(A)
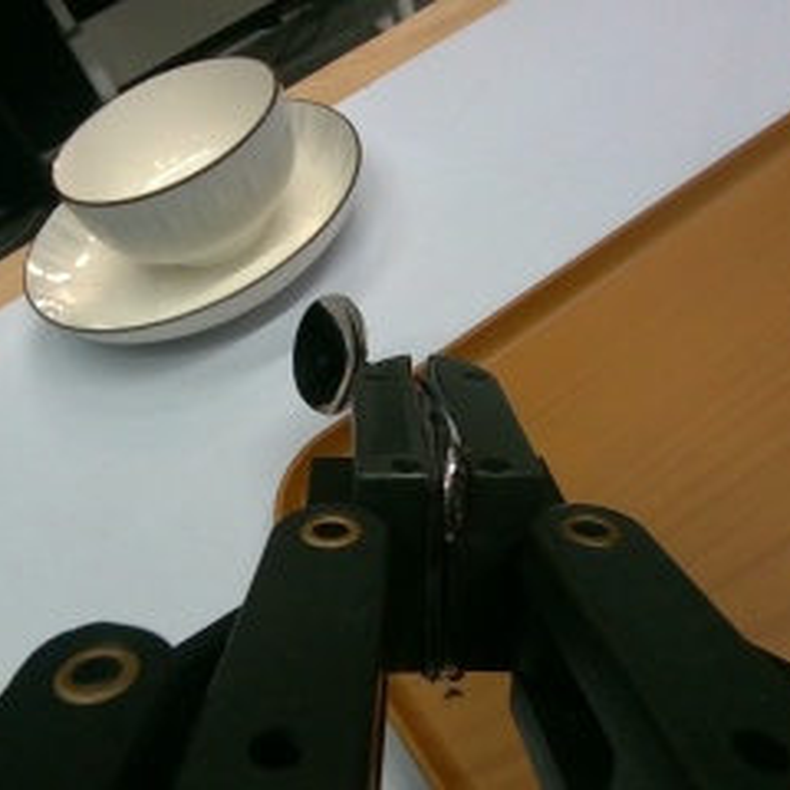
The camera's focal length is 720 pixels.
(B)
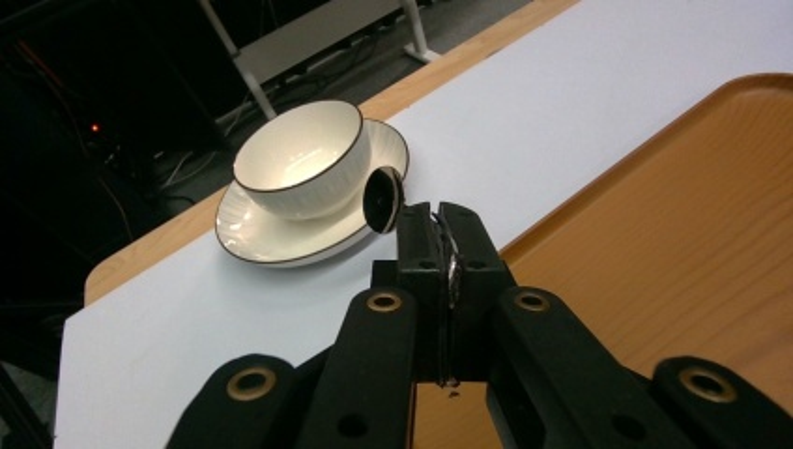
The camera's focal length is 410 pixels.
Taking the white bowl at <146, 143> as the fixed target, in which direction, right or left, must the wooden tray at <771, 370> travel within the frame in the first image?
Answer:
left
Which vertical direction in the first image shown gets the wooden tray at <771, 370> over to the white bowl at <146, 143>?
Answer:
up
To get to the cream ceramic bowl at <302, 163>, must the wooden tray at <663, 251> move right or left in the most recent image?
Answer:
left
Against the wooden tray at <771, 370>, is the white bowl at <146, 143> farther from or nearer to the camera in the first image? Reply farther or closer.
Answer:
farther
